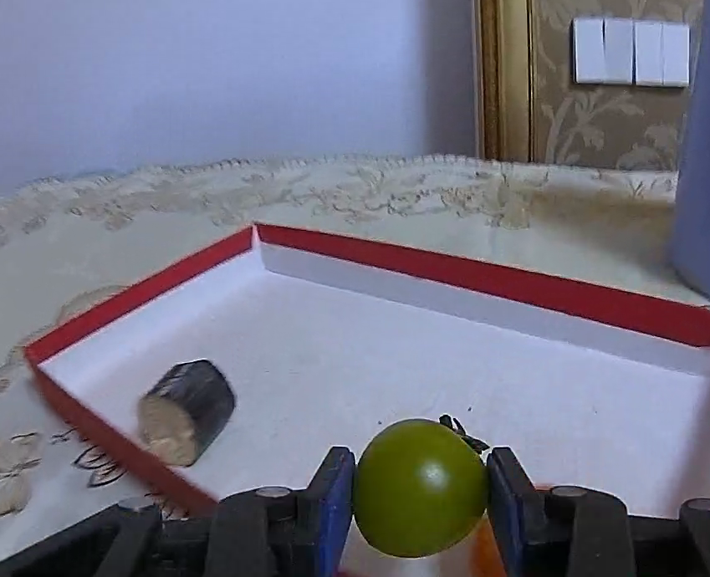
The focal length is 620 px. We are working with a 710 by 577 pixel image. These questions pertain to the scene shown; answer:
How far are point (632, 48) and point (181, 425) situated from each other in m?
0.780

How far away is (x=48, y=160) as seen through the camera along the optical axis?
1028mm

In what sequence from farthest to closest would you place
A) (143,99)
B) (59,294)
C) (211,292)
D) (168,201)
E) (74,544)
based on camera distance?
(143,99) > (168,201) > (59,294) > (211,292) > (74,544)

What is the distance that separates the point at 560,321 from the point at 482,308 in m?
0.044

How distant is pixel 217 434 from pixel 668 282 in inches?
11.36

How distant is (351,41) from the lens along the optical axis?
2.943 feet

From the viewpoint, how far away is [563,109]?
0.814m

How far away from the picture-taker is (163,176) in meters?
0.694

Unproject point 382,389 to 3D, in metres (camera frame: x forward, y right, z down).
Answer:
(0.294, 0.013, 0.048)

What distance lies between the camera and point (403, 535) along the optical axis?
12.3 centimetres

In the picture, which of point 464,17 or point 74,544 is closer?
point 74,544

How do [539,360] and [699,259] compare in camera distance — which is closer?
[539,360]

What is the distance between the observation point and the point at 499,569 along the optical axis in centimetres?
16.3

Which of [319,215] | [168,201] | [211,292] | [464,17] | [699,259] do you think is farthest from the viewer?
[464,17]

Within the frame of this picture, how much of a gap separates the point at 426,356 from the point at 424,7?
0.715 m

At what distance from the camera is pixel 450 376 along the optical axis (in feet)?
0.966

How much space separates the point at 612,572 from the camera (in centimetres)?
6.7

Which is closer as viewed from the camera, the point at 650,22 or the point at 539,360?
the point at 539,360

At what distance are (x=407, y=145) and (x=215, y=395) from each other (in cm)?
75.9

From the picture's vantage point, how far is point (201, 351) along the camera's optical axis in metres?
0.343

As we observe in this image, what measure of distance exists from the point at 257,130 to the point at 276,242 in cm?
60.6

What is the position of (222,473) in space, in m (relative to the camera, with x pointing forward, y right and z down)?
(0.252, -0.057, 0.077)

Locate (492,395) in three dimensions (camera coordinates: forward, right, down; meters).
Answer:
(0.278, 0.062, 0.049)
